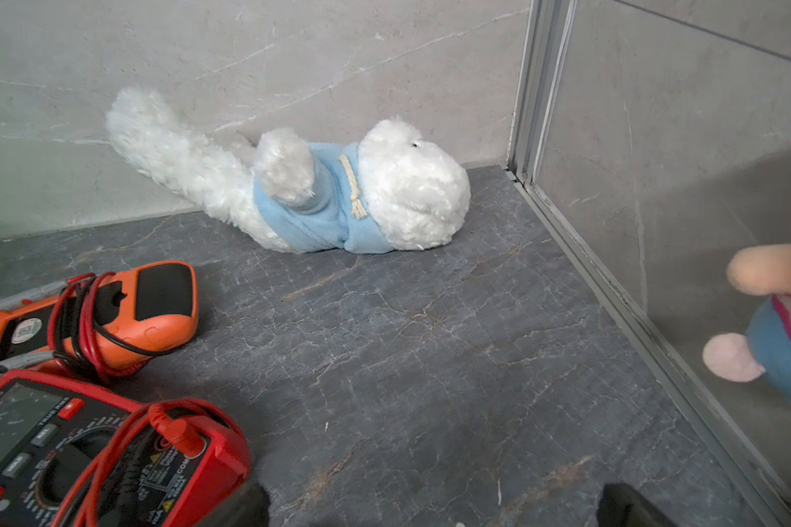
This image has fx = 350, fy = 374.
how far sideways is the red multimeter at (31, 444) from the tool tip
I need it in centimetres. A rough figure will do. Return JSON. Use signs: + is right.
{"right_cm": -23}
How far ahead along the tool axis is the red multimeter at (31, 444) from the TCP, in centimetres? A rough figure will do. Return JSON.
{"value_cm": 7}
